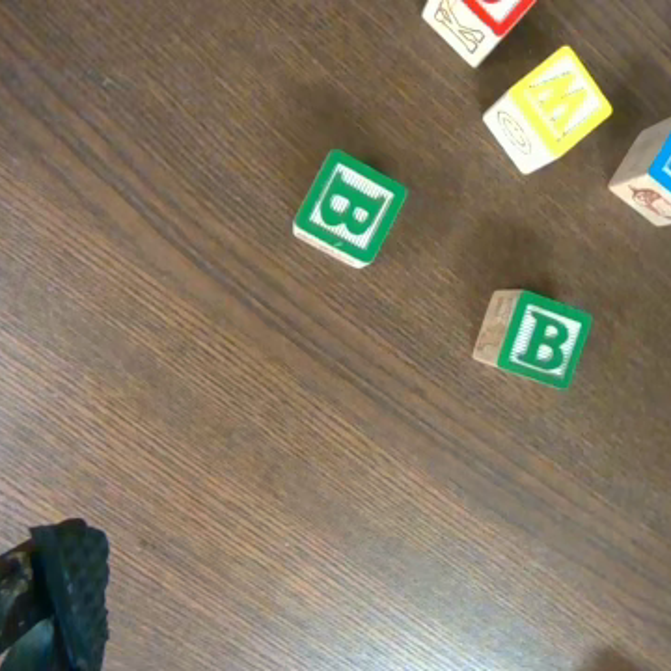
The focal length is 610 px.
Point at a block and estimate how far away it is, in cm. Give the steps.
Location: (550, 109)
Edge pixels: (504, 147), (590, 79)
Span in pixels = sqrt((590 - 504)**2 + (147 - 79)**2) = 110 px
Physical span ~ 3.9 cm
Depth = focal length * physical span / span in pixels = 610 * 3.9 / 110 = 21.6 cm
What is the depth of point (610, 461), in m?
0.26
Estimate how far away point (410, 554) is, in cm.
24.8
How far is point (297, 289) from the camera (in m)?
0.23
